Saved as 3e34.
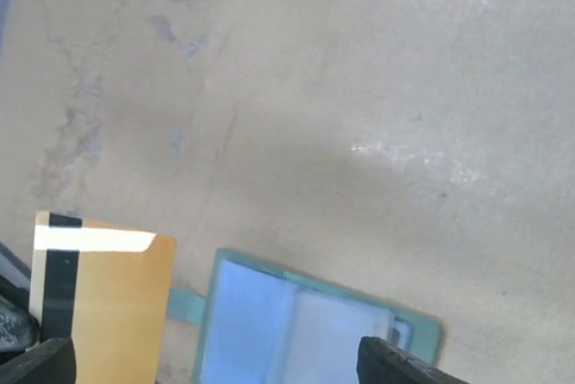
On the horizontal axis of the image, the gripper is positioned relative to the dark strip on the right.
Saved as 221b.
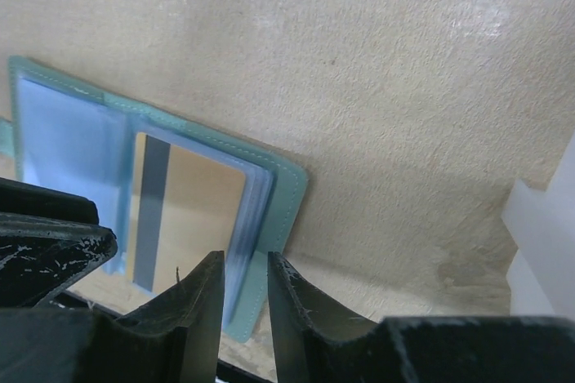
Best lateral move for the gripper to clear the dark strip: right.
